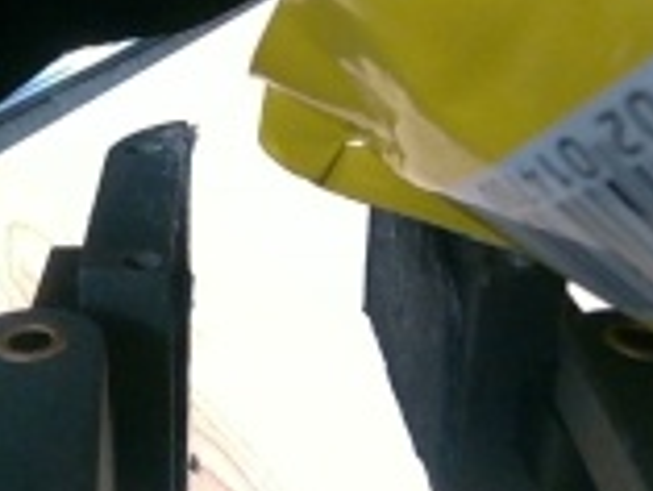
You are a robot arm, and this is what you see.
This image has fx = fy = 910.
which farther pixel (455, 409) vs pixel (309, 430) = Pixel (309, 430)
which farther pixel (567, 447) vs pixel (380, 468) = Pixel (380, 468)
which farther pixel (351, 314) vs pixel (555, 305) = Pixel (351, 314)
